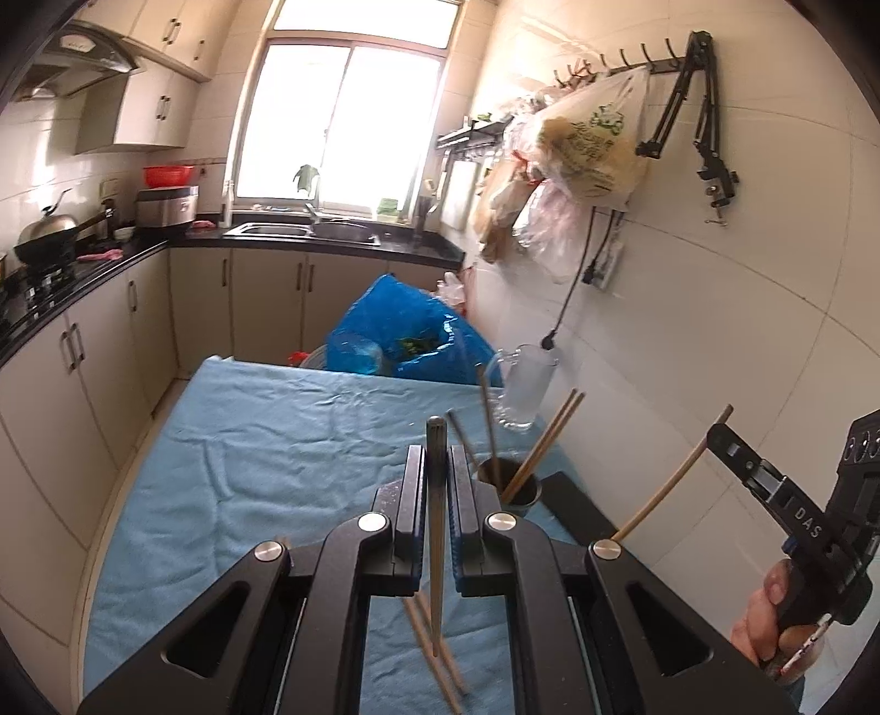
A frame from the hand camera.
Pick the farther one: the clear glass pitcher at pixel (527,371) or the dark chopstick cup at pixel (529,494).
clear glass pitcher
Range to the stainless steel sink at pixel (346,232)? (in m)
1.443
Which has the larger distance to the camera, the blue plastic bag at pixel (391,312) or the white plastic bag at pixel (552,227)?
blue plastic bag
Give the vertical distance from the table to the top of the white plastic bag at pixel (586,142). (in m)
0.678
